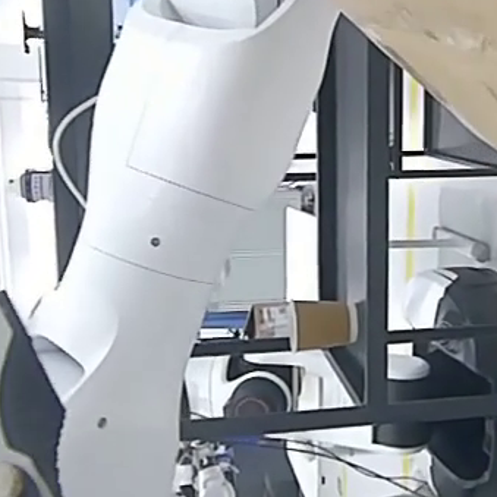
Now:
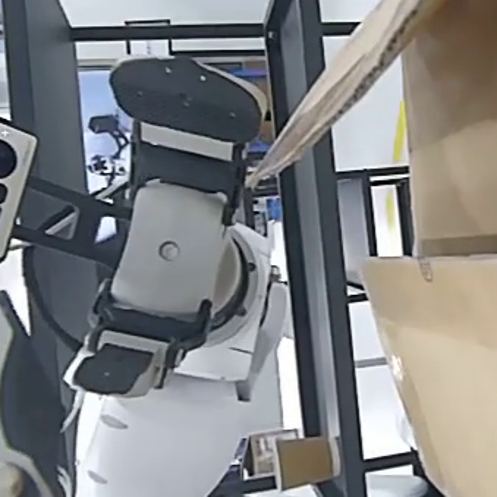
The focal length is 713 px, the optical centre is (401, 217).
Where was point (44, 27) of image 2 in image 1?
out of view
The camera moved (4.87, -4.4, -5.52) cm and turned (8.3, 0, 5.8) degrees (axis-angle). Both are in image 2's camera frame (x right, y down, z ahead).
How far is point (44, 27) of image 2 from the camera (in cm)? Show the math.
Same point in image 1: out of view, so can't triangulate
Depth by eye: about 85.7 cm
